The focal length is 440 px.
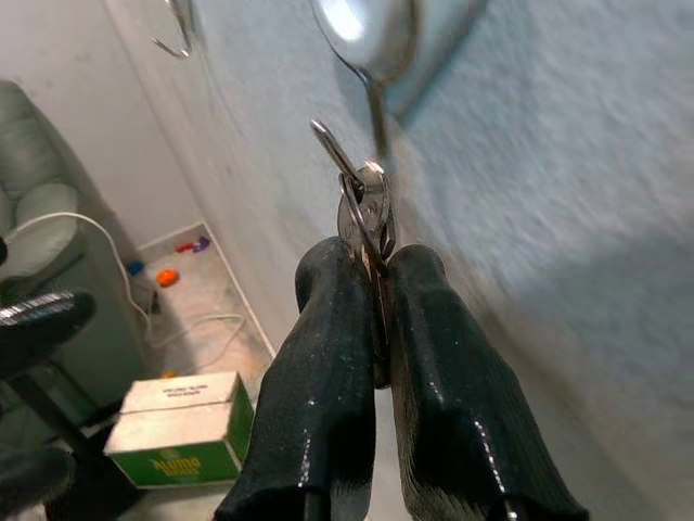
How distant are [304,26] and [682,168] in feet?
0.394

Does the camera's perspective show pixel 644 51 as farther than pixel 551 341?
No

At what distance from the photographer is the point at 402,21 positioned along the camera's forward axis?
0.275 ft

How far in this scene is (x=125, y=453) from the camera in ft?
2.857

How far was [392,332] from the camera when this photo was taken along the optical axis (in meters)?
0.086

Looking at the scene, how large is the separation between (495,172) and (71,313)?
0.704 ft

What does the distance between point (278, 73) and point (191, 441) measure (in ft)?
2.801

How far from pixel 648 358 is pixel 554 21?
0.194ft

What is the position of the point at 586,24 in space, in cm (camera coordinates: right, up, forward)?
(3.5, 3.4, 6.3)

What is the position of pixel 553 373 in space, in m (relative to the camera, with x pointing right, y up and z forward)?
(0.049, -0.027, 0.102)

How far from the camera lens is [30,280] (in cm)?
88.0

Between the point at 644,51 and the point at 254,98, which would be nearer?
the point at 644,51

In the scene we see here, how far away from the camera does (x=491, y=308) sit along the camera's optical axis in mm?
114

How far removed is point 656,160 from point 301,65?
0.413 feet

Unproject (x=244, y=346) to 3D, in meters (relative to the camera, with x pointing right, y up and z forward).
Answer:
(-0.253, -0.226, 1.105)

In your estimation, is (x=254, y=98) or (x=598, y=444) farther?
(x=254, y=98)

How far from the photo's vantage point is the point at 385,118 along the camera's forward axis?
0.384 ft

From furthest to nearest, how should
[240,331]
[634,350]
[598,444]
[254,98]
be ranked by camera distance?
[240,331], [254,98], [598,444], [634,350]

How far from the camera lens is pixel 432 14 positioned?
0.262 feet

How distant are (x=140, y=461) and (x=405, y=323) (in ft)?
3.271

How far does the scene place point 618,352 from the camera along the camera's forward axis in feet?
0.270

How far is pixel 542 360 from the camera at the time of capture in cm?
10.4

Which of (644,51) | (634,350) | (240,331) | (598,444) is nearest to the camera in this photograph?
(644,51)
